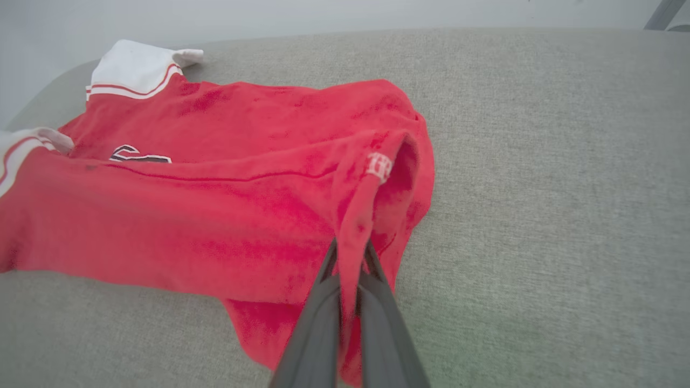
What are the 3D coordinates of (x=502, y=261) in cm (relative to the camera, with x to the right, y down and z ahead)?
(9.1, 4.0, 15.3)

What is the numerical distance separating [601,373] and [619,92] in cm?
20.5

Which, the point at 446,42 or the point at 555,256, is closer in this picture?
the point at 555,256

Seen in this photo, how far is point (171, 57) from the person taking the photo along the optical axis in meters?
0.301

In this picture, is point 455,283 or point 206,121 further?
point 206,121

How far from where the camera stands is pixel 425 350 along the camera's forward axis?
14.2 centimetres

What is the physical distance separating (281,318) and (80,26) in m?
0.851

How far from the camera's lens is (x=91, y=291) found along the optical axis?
0.199 meters

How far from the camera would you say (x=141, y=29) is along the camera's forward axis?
0.560 meters

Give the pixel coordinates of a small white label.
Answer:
[379, 166]

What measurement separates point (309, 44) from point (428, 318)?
301 millimetres

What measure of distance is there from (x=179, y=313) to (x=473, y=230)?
0.657 feet

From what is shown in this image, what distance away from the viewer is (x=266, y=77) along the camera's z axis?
280mm

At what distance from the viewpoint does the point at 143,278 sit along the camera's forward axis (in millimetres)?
182

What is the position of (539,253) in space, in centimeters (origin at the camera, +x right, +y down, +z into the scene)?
(11.3, 3.6, 15.2)

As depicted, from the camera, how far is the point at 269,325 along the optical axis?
0.149 meters

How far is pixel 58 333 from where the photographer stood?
0.195m

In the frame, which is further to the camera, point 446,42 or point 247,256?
point 446,42
